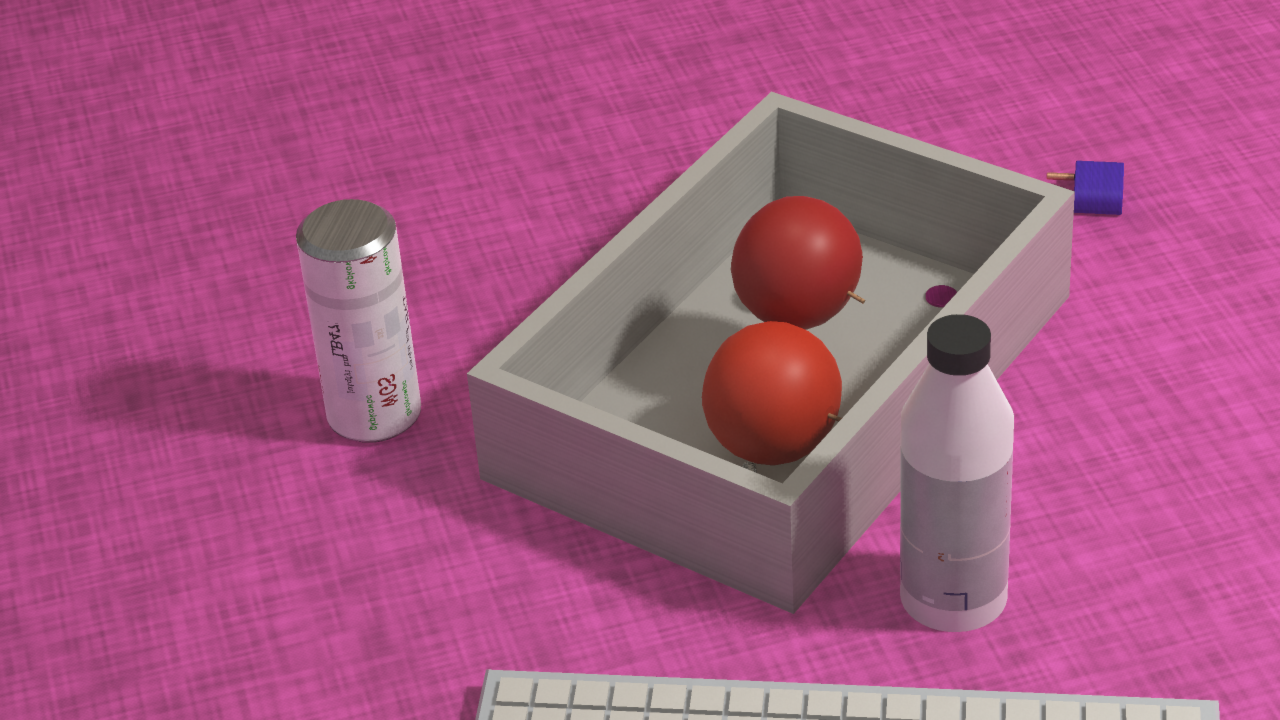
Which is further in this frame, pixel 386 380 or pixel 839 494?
pixel 386 380

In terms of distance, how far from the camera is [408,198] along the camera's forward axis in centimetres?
171.9

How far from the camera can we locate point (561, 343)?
59.74 inches

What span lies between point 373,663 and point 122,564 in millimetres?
161

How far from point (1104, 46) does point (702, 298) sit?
1.183 ft

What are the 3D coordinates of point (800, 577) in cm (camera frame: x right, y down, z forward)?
(8.1, 11.0, 141.6)

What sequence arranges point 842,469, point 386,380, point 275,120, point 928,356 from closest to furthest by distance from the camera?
point 928,356, point 842,469, point 386,380, point 275,120

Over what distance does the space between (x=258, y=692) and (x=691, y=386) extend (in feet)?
1.021

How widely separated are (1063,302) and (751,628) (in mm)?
313

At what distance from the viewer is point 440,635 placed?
1.426 metres

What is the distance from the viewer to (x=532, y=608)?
56.60 inches

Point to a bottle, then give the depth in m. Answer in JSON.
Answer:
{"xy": [956, 483], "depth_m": 1.343}

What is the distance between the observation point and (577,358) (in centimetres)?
153.8

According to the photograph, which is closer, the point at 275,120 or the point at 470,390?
the point at 470,390

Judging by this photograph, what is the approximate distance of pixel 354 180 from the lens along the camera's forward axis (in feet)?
5.697

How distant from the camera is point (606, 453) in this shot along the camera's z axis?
143.8 cm

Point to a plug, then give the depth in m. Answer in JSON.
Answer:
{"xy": [1096, 186], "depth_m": 1.659}

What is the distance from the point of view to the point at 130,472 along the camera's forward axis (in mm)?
1537

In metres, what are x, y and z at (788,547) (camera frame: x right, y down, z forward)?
(0.074, 0.094, 1.395)
